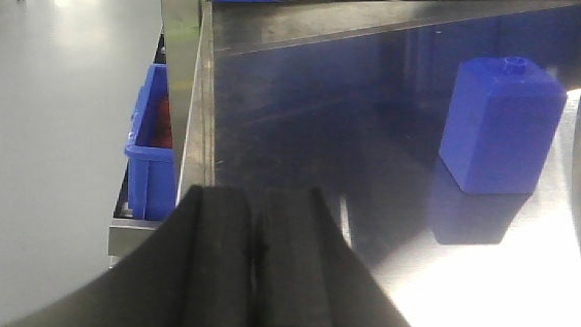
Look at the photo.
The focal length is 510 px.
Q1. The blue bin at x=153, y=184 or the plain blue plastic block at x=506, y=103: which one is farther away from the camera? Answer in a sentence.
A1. The blue bin is the farther one.

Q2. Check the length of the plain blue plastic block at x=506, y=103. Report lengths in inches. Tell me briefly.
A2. Roughly 3.1 inches.

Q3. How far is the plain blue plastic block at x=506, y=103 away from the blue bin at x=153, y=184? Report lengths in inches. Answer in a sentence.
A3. It comes to 28.6 inches.

